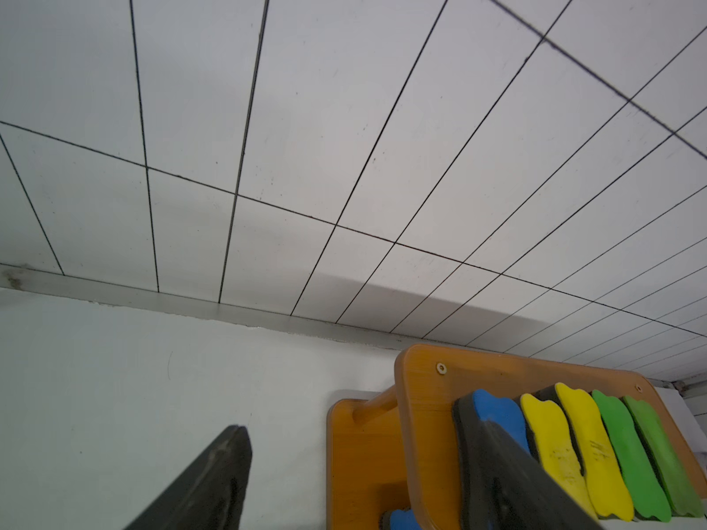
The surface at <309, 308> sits three hundred thirty-one millimetres from the camera.
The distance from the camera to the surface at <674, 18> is one hundred sixty millimetres.
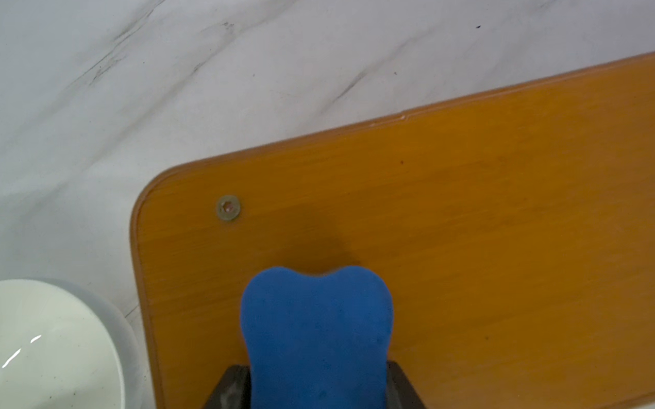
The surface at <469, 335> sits one hundred seven millimetres from the camera.
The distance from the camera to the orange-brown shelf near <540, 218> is one hundred fifteen millimetres.
